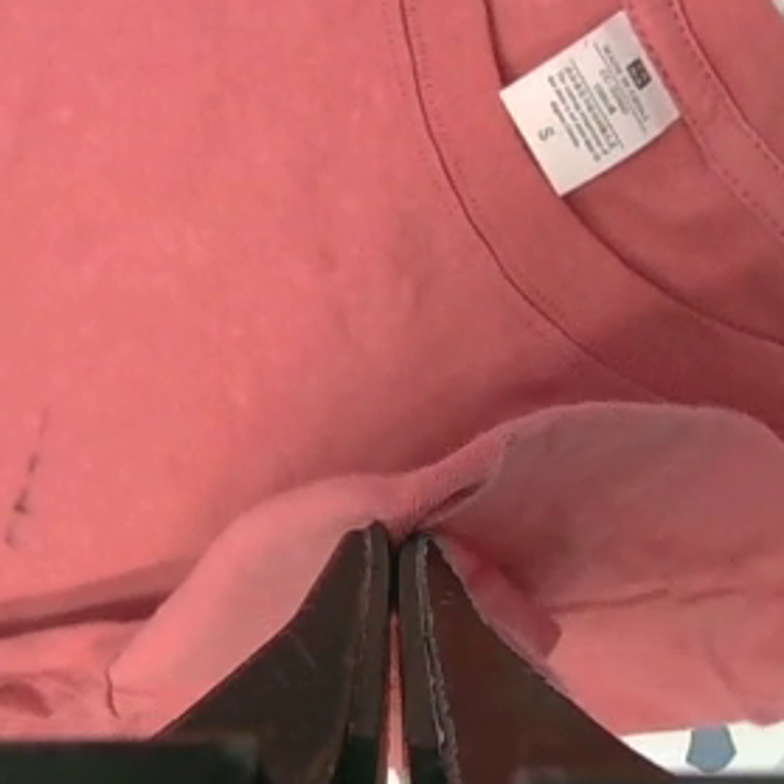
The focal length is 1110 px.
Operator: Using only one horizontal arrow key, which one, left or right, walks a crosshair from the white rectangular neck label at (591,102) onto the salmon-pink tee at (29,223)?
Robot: left
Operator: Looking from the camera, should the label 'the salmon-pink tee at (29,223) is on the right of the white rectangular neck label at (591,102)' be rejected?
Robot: yes
